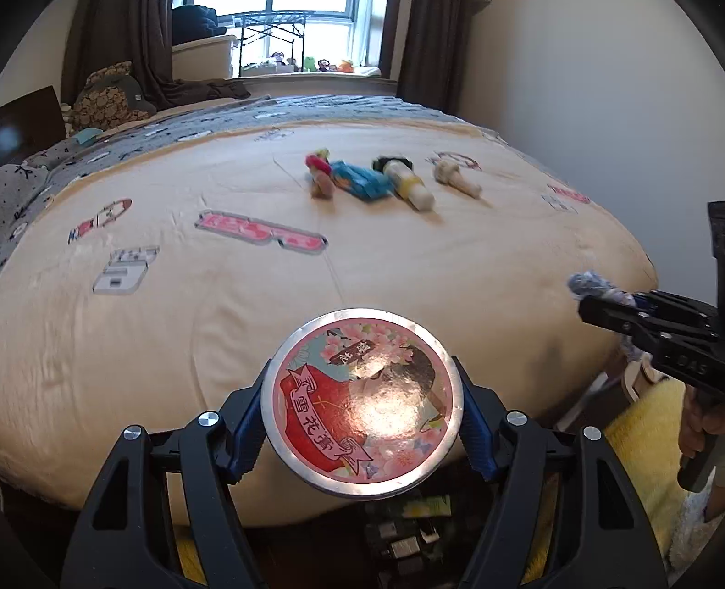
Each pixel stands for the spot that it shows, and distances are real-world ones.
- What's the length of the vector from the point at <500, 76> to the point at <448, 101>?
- 41.3 centimetres.
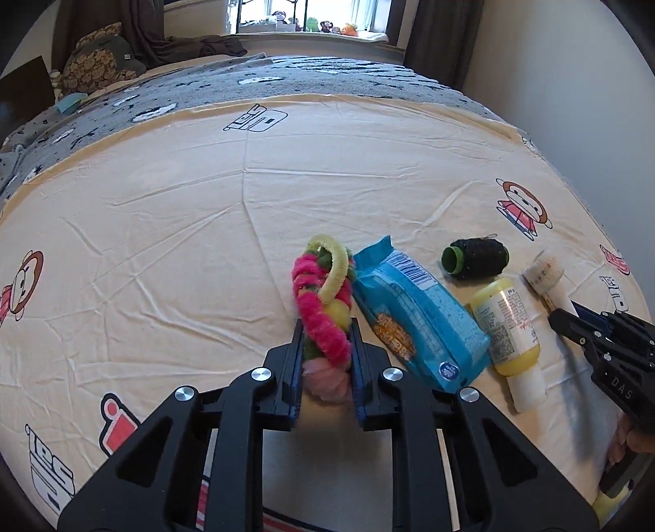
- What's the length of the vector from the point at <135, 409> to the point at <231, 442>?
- 8.9 centimetres.
